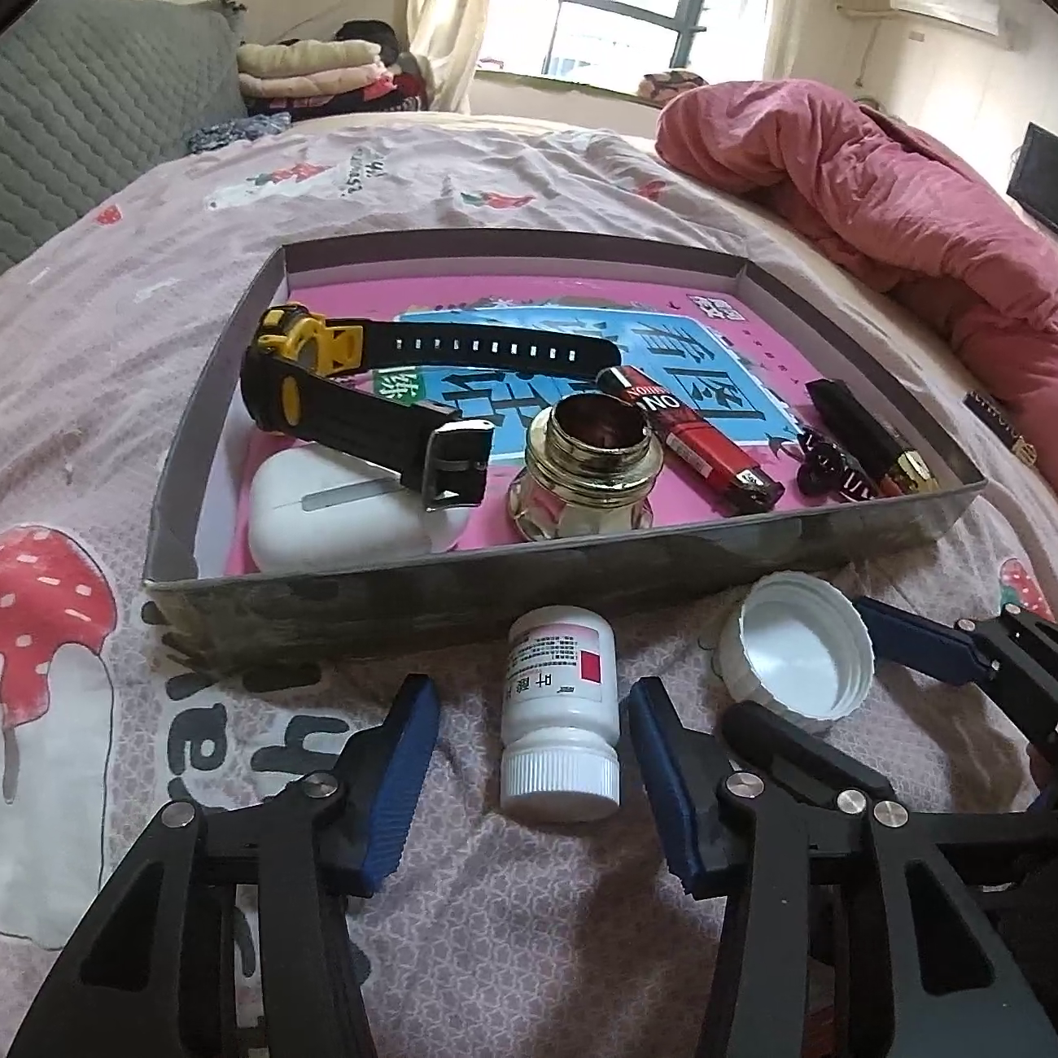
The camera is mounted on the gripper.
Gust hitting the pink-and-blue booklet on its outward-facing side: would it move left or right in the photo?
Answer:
Left.
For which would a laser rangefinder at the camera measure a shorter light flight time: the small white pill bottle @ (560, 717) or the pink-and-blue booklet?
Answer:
The small white pill bottle.
